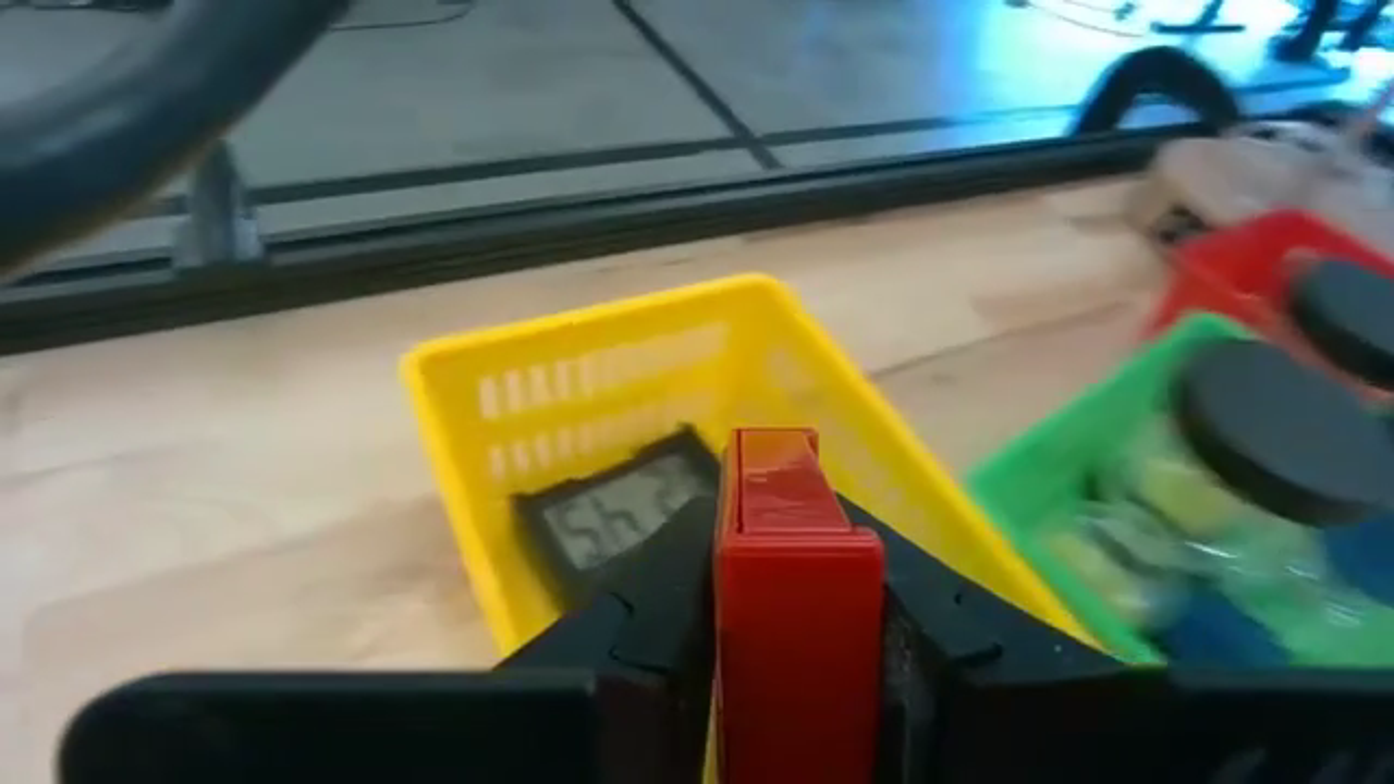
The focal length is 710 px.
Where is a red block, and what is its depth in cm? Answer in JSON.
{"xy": [789, 571], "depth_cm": 7.0}
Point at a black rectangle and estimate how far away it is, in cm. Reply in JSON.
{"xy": [615, 519], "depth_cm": 20.4}
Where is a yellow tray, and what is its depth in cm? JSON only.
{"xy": [634, 380], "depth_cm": 21.6}
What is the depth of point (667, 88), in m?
2.29
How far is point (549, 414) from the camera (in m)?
0.21
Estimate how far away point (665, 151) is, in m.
2.02
